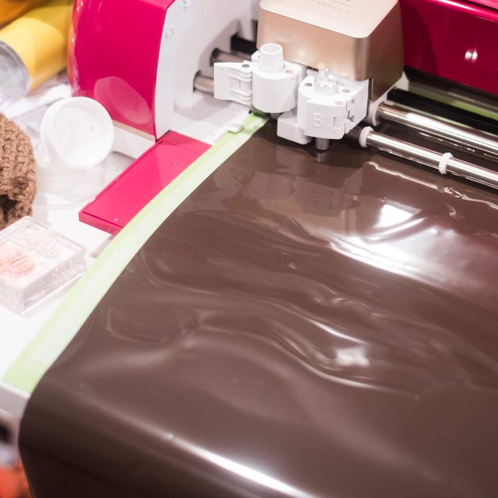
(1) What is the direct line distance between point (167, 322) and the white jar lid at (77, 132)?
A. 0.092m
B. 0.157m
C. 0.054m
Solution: B
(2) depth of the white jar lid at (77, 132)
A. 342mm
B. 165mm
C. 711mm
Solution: C
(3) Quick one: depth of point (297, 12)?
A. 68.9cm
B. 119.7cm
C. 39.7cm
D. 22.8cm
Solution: A
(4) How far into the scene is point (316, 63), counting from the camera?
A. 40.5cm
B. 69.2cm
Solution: B
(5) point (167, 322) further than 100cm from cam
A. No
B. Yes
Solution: A
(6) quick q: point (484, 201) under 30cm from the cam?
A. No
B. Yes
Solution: A
